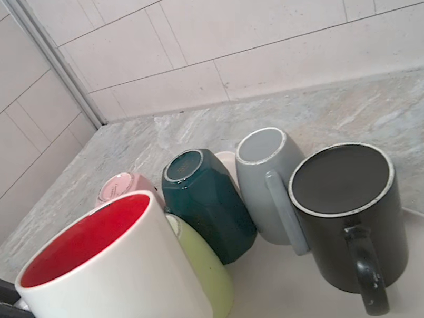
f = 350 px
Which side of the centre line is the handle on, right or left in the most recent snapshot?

Right

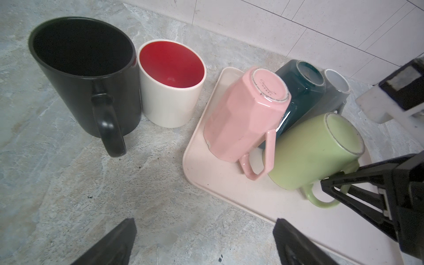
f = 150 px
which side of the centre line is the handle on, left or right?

Left

